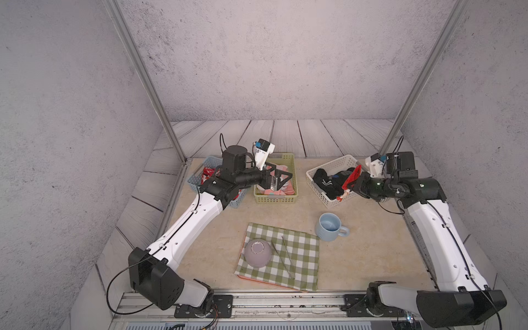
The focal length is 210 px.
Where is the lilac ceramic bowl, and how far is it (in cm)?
(258, 252), 80.7 cm
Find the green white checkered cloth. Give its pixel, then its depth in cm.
(293, 263), 84.3 cm
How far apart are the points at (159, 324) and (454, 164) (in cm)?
120.0
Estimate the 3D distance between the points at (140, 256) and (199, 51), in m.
0.785
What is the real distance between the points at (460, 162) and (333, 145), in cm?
57.6
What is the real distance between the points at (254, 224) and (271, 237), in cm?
9.5
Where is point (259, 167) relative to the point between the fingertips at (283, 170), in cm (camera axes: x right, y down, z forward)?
-7.8, -0.8, -7.5
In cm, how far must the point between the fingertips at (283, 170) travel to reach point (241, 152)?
20.0
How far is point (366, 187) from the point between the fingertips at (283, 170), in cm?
26.6
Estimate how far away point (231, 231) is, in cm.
94.2
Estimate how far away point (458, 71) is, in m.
0.747
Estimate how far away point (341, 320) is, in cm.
72.3
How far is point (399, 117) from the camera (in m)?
1.044
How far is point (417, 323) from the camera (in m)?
0.711
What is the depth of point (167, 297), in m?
0.424
